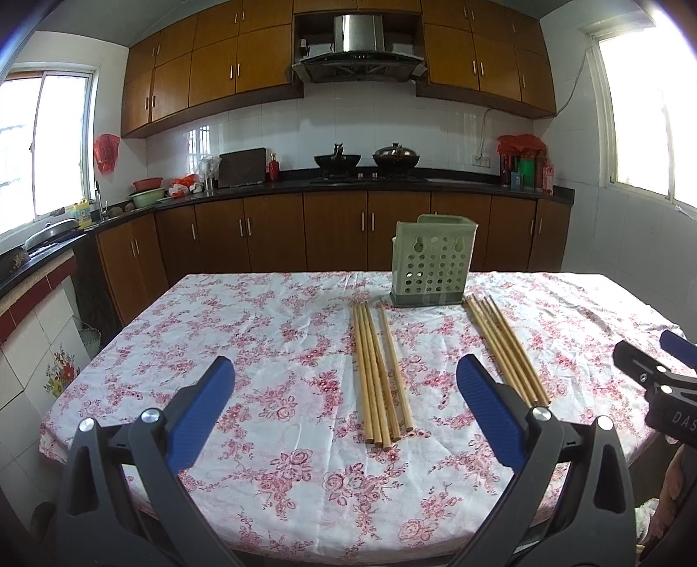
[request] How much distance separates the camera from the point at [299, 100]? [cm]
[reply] 174.2 cm.
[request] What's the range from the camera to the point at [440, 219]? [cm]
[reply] 43.6 cm.
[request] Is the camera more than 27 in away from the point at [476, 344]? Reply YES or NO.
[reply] NO.
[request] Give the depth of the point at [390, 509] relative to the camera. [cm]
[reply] 15.0 cm.
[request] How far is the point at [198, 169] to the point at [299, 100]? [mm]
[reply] 1015 mm.
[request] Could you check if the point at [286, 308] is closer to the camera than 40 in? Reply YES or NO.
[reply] YES.
